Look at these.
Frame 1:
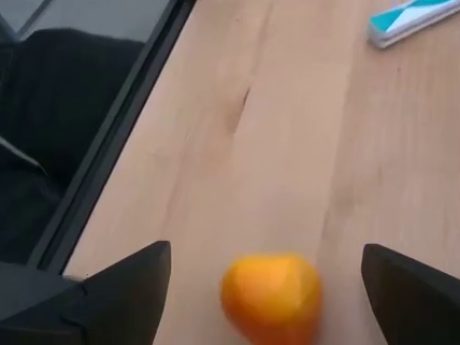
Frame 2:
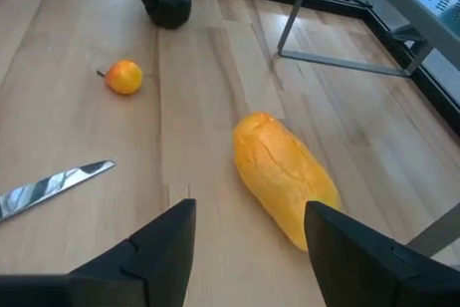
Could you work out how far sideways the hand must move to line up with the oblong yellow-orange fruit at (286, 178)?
Centering the tool tip on the oblong yellow-orange fruit at (286, 178) calls for a sideways translation of 33 mm to the right.

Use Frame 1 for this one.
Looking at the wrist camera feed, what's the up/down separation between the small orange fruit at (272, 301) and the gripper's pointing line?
The TCP, moving up or down in the tool frame to center on the small orange fruit at (272, 301), needs to go 7 mm down.

